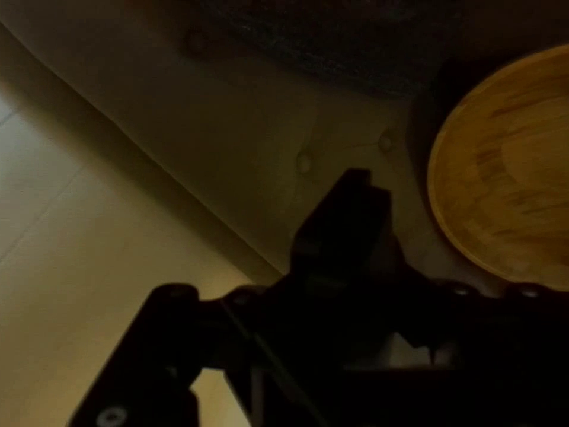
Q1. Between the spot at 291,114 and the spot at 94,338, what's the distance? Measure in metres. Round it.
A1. 0.29 m

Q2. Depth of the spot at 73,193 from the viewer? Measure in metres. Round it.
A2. 0.44 m

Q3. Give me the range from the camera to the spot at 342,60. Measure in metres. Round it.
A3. 0.42 m

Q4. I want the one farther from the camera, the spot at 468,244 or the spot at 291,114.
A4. the spot at 468,244

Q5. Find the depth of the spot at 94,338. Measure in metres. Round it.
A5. 0.41 m

